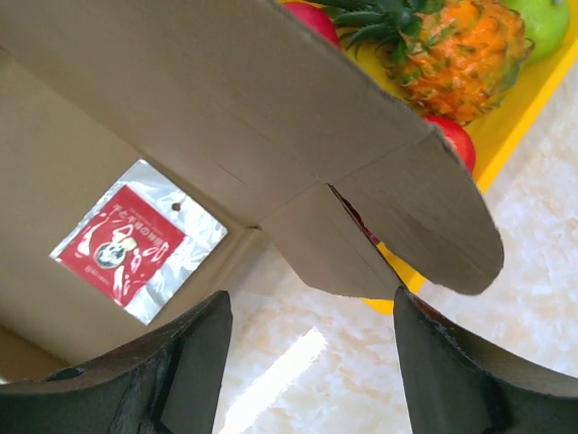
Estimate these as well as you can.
Depth-wise, along the approach, the lime at (547,17) lies in front of the fingers by 292 millimetres.
The lateral move that lines the hand up with the lime at (547,17) is 200 millimetres to the right.
